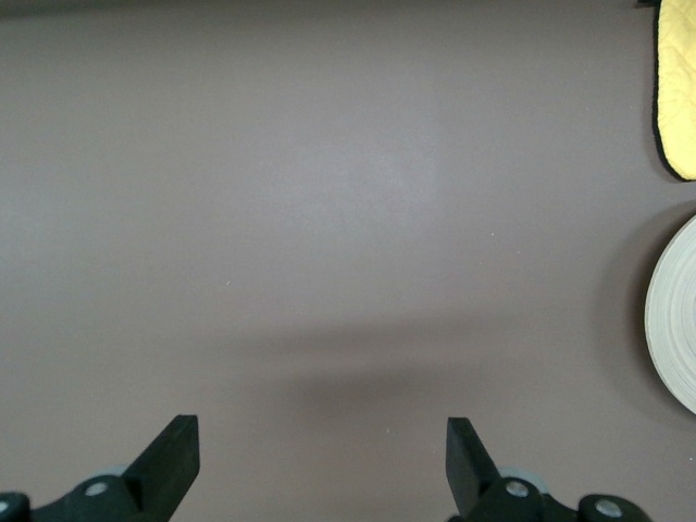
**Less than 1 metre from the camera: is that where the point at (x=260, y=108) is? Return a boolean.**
True

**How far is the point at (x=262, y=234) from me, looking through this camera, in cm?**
53.0 centimetres

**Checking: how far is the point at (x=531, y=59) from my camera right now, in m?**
0.511 metres

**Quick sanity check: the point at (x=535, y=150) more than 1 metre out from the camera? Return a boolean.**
False

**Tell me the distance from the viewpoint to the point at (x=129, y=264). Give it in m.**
0.538 metres

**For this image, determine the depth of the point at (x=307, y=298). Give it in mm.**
531 millimetres

